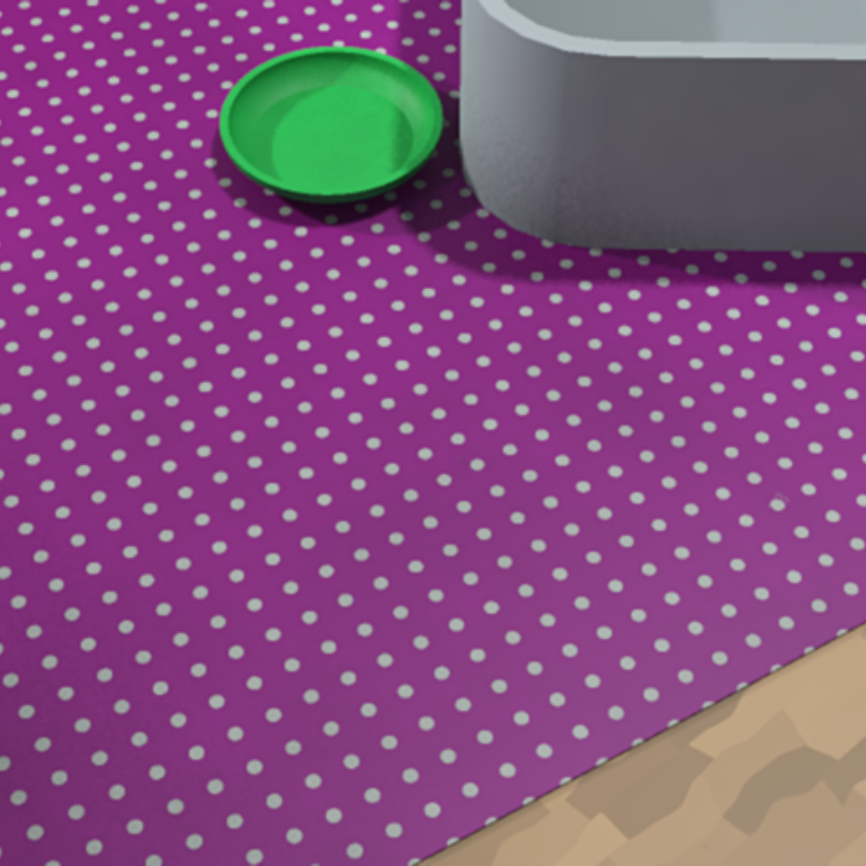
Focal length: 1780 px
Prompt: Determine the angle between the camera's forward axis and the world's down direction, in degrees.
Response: 39

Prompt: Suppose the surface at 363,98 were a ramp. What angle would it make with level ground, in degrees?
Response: 1

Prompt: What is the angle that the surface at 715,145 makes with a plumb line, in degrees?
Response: 0

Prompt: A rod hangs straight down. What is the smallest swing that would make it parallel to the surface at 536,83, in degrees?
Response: 0

